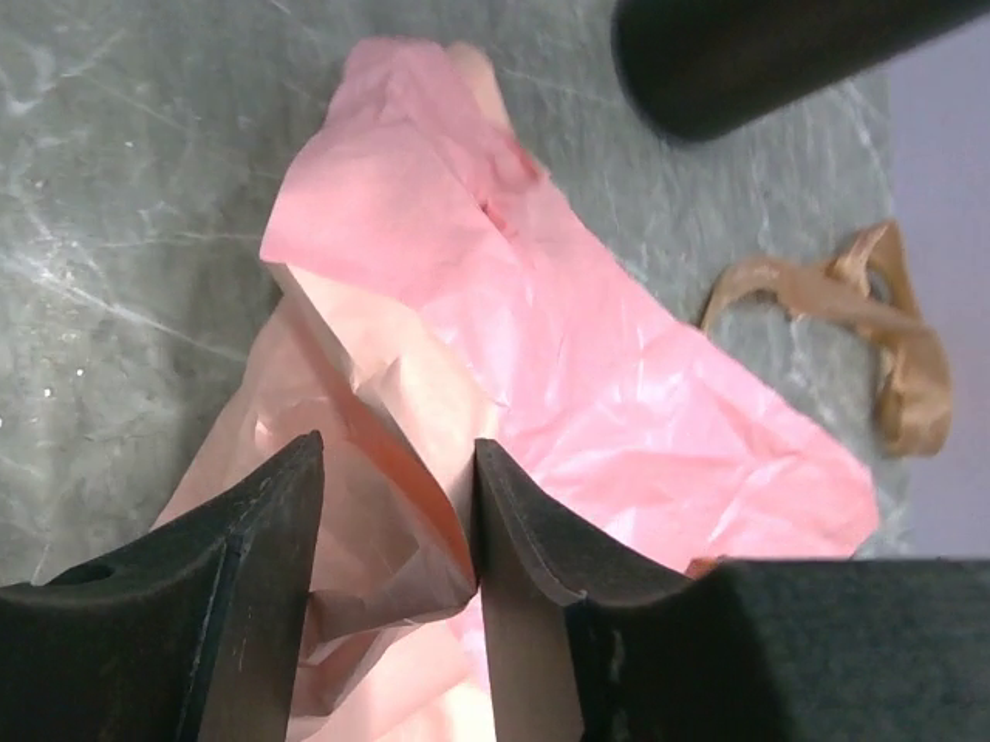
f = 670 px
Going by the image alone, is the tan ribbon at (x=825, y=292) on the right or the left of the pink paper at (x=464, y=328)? Right.
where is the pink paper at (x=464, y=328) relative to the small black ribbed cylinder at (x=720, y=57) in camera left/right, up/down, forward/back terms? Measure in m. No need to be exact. 0.13 m to the left, then 0.14 m down, then 0.14 m back.
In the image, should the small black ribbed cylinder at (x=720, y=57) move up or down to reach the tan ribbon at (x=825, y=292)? Down.
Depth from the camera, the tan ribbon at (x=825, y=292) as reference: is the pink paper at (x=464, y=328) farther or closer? Closer.
